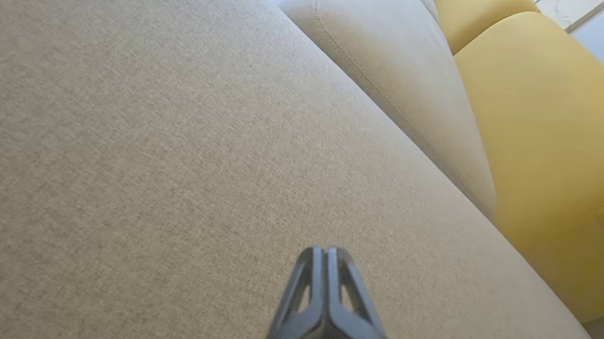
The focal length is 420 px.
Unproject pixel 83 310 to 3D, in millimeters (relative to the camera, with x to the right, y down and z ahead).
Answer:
(-81, 52, 150)

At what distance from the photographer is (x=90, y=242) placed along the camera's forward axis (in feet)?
0.54

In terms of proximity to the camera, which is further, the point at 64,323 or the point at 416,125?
the point at 416,125

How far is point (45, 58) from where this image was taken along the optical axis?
199 millimetres

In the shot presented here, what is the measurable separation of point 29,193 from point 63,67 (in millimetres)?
71

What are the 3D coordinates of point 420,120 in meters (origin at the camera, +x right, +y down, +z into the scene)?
(0.211, -0.086, 0.741)

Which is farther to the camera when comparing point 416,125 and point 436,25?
point 436,25

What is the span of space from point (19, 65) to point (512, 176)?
3.164 feet

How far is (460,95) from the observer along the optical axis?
1108 mm

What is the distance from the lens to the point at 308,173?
28.5cm

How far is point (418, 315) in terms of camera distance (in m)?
0.28

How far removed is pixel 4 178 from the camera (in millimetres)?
157

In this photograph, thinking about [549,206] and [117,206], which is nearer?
[117,206]

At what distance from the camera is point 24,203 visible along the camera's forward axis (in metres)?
0.16

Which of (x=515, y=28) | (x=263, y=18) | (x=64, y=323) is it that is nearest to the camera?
(x=64, y=323)

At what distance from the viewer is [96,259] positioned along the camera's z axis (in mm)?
163

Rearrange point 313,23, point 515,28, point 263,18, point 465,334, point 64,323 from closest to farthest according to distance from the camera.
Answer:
point 64,323 < point 465,334 < point 263,18 < point 313,23 < point 515,28

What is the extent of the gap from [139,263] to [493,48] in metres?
1.59

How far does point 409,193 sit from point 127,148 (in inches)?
10.46

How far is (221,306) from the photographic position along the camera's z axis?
0.19 metres

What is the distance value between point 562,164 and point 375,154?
674mm

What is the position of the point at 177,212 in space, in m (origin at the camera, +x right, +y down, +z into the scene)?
(-0.059, 0.021, 0.198)

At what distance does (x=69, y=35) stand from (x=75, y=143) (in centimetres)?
6.8
